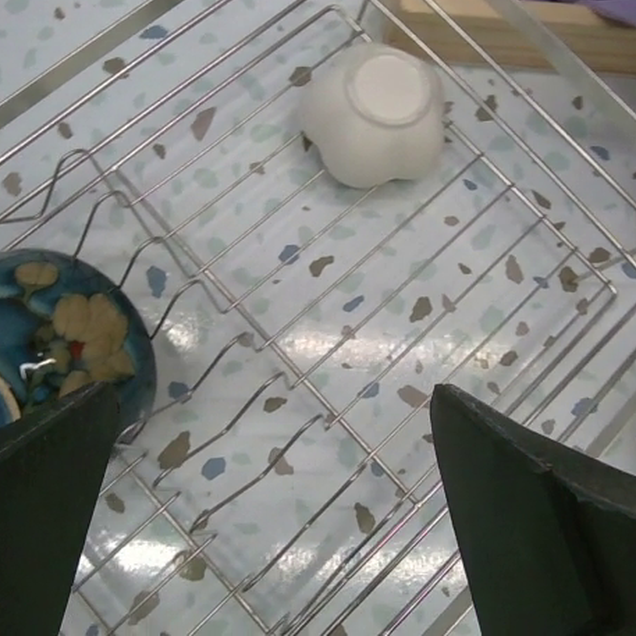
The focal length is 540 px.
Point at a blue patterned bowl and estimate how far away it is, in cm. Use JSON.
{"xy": [25, 326], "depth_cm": 22.4}
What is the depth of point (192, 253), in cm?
35.4
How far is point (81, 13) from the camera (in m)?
0.386
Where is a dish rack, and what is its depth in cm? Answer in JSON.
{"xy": [273, 504], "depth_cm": 33.1}
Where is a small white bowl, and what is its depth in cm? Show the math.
Pixel: (372, 113)
Edges: (299, 115), (443, 115)
Apparent size = 443 − 299 = 144 px
Real size ≈ 9.0 cm
Distance = focal length × real size ÷ apparent size = 540 × 9.0 ÷ 144 = 33.8 cm
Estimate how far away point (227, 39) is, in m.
0.393
